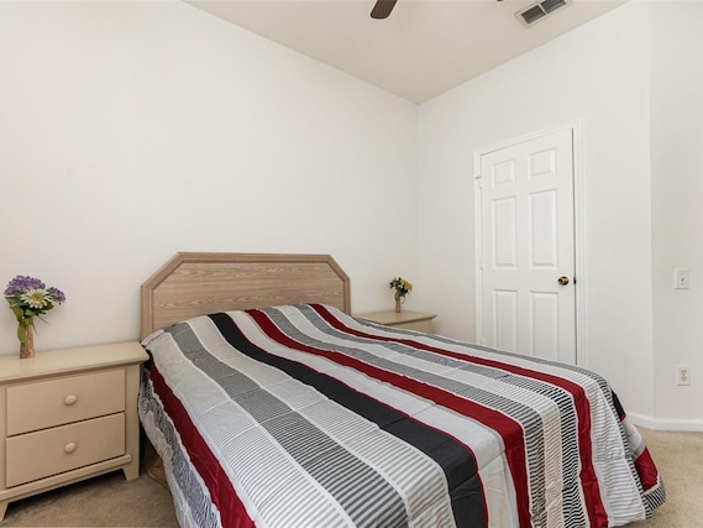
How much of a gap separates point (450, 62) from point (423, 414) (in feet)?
9.51

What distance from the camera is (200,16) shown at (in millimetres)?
2421

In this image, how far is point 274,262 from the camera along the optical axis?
2665 mm

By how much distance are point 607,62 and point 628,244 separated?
4.05 ft

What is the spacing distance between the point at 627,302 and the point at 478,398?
182cm

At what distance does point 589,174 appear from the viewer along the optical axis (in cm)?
246

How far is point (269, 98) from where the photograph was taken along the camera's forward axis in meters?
2.72

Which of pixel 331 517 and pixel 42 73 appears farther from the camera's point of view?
pixel 42 73

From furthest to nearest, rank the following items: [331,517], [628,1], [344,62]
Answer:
[344,62], [628,1], [331,517]

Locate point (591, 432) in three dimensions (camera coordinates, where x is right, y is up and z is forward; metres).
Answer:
(0.84, -0.59, 1.24)

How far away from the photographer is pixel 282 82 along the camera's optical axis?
2789 millimetres

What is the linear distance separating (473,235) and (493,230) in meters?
0.19

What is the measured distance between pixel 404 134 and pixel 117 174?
250cm

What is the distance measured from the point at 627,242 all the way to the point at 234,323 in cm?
254

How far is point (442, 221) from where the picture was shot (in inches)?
136

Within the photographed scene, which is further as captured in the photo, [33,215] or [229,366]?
[33,215]

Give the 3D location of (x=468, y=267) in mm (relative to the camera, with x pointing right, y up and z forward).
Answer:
(1059, -33, 3226)

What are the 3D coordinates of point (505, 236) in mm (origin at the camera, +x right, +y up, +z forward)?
(1274, 224, 2943)

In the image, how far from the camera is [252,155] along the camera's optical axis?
8.65 feet

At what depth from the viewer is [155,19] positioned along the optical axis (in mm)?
2264

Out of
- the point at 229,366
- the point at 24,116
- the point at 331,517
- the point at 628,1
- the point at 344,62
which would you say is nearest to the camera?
the point at 331,517

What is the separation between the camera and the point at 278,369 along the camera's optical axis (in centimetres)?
153

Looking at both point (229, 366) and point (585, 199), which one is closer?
point (229, 366)
